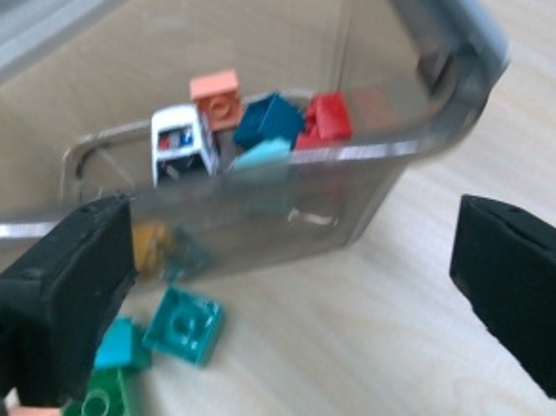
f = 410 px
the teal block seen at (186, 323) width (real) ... 3cm
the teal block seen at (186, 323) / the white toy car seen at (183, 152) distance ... 9cm
